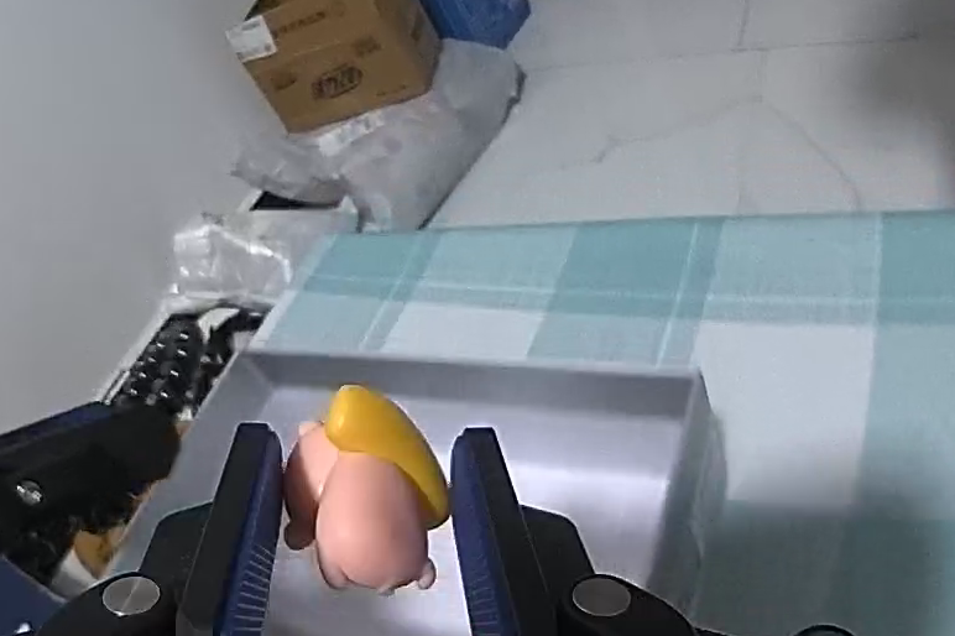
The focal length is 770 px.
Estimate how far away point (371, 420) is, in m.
0.115
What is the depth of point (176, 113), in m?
1.157
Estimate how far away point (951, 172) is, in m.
0.690
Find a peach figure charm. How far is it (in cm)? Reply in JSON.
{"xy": [365, 483], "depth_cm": 10.9}
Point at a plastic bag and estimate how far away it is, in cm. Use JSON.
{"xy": [400, 159], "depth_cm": 108.0}
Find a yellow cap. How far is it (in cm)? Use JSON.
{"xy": [365, 421], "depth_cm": 11.5}
